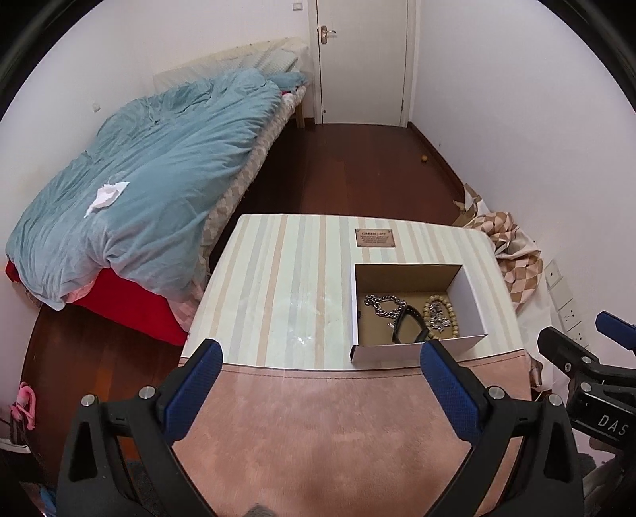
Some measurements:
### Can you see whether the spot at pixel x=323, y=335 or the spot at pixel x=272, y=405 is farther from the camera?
It's the spot at pixel x=323, y=335.

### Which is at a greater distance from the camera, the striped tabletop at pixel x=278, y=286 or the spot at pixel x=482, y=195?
The spot at pixel x=482, y=195, it's more distant.

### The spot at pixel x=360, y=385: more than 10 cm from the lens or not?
yes

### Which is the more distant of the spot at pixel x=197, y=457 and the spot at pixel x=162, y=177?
The spot at pixel x=162, y=177 is deeper.

